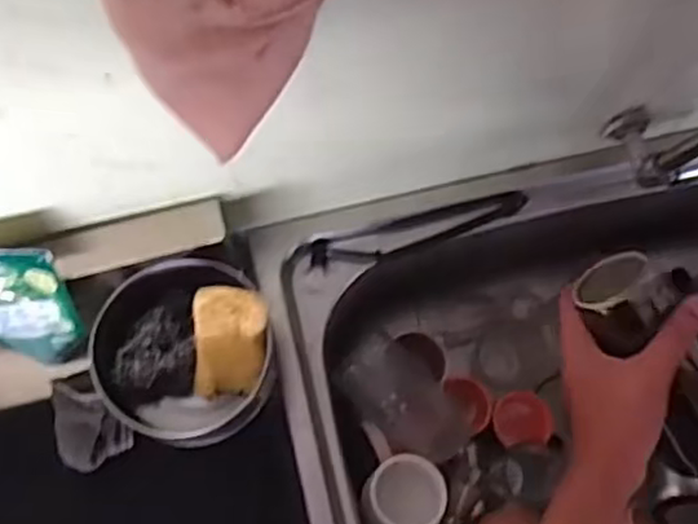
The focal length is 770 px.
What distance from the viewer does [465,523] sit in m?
0.749

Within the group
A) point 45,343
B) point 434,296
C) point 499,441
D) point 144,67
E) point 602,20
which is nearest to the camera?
point 144,67

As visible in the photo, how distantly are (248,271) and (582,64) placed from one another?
335 millimetres

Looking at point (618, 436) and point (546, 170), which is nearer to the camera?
point (618, 436)

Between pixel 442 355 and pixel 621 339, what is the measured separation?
0.282 meters

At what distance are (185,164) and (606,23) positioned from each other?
0.303 meters

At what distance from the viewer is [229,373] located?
612 millimetres

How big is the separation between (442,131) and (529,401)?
0.364m

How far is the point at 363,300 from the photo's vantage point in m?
0.950

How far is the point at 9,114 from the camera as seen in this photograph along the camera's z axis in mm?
441

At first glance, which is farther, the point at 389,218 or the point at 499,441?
the point at 499,441

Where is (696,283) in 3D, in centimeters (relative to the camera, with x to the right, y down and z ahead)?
(37.9, 2.5, 85.5)

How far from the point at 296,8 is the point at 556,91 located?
0.270 m

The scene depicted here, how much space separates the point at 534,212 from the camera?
73.5 centimetres

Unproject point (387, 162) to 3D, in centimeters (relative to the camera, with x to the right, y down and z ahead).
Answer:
(3.1, -8.1, 63.6)

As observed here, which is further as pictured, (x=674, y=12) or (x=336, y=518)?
(x=336, y=518)

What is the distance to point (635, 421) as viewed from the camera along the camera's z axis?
0.515 m

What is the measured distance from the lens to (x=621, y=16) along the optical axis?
48.6 cm

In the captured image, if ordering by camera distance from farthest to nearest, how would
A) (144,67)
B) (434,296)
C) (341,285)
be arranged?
(434,296) > (341,285) > (144,67)

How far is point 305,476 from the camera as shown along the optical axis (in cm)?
65.1

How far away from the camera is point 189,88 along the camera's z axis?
41.6cm

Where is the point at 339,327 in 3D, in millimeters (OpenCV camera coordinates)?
(-13, 80, 930)

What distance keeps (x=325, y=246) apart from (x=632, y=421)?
317 millimetres
